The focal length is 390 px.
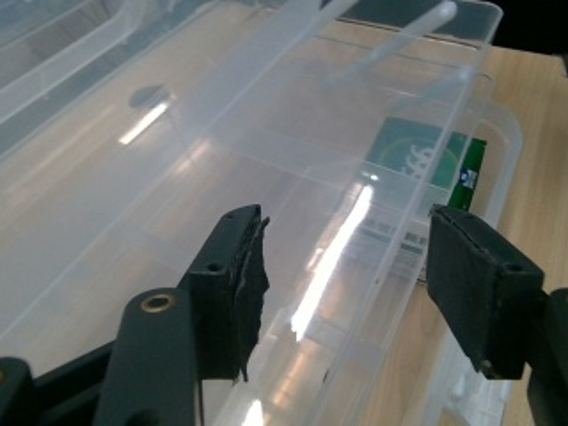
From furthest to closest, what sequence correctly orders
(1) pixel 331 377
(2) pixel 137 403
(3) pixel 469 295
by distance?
(1) pixel 331 377 → (3) pixel 469 295 → (2) pixel 137 403

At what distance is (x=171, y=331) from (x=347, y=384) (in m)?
0.22

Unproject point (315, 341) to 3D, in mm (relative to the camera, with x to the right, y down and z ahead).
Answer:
(22, 91, 271)

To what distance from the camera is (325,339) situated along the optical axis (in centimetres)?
27.0

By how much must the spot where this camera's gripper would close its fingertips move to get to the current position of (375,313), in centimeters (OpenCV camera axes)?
(5.1, 6.6, 16.5)

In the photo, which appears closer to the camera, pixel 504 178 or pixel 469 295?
pixel 469 295

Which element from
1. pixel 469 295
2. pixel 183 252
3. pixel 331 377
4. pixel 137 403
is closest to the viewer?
pixel 137 403

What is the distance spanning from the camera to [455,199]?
0.24 meters

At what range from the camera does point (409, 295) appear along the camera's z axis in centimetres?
27.6

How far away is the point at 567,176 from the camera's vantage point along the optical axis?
1.081 feet

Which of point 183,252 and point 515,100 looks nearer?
point 183,252

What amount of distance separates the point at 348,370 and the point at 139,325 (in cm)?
22.3

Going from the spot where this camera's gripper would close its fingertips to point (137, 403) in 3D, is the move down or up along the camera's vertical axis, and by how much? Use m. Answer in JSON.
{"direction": "down", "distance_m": 0.016}

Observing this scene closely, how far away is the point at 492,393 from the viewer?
0.625 ft

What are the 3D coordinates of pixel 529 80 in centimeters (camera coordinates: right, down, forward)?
(27.6, -14.9, 41.4)

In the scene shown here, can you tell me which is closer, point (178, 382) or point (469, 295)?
point (178, 382)

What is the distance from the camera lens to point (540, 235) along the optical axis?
0.30 meters

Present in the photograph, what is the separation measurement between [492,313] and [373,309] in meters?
0.22

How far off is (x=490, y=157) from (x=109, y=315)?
29.9cm

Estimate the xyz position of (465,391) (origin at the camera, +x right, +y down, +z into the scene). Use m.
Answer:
(0.076, 0.075, 0.156)

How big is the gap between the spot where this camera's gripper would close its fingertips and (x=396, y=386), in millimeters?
181

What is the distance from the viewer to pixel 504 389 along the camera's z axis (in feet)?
0.63

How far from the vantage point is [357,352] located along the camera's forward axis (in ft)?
0.86

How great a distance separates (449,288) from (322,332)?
7.76 inches

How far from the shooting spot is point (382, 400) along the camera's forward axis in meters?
0.24

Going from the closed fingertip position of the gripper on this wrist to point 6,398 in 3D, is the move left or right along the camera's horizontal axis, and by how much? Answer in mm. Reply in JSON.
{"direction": "left", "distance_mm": 53}

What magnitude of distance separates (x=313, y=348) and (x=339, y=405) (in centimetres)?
4.0
